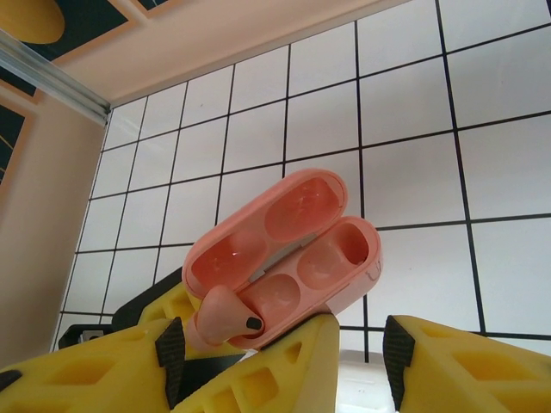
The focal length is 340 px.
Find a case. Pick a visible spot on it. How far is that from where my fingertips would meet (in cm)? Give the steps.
Where the fingertips would meet: at (282, 335), depth: about 9.3 cm
Case: at (293, 259), depth: about 11.4 cm
Ahead = object depth - fingertip depth = 11.4 - 9.3 = 2.1 cm
Right of the fingertips: about 0.4 cm
Down from the fingertips: about -1.8 cm
Distance = sqrt(ahead^2 + right^2 + down^2) = sqrt(2.1^2 + 0.4^2 + (-1.8)^2) = 2.8 cm
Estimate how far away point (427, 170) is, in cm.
35.2
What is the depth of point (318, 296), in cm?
10.7
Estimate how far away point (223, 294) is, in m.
0.104
